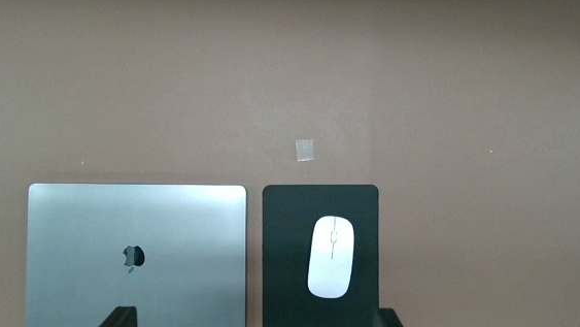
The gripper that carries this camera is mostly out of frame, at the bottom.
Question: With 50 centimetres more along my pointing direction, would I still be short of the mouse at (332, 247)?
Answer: no

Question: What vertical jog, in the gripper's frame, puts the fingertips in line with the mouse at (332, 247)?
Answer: down: 8.4 centimetres

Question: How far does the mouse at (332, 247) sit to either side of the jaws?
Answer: right: 8.1 centimetres

